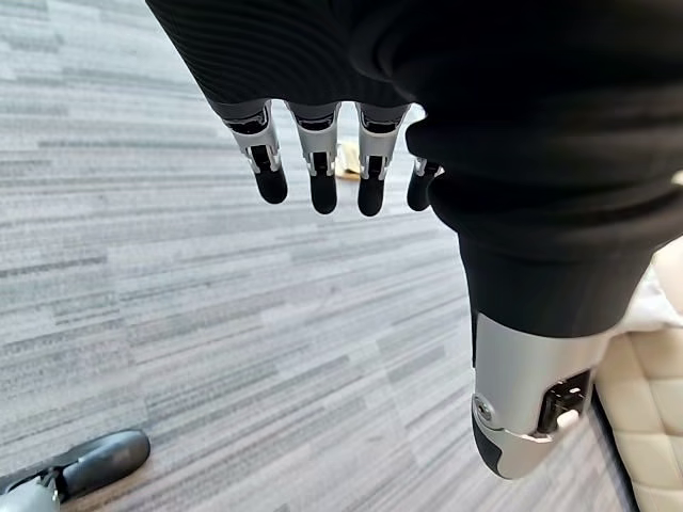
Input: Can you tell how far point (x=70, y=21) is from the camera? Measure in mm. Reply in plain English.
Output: The camera sees point (x=70, y=21) at a depth of 633 mm.
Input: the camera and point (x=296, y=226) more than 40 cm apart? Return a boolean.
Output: true
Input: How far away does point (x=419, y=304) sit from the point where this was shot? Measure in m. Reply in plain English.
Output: Measured from the camera, point (x=419, y=304) is 0.946 m away.
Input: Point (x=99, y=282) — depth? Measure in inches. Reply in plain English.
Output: The distance between the lens and point (x=99, y=282) is 21.6 in.
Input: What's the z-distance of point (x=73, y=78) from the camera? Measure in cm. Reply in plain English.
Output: Point (x=73, y=78) has a depth from the camera of 61.2 cm.
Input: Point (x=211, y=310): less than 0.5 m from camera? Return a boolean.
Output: false
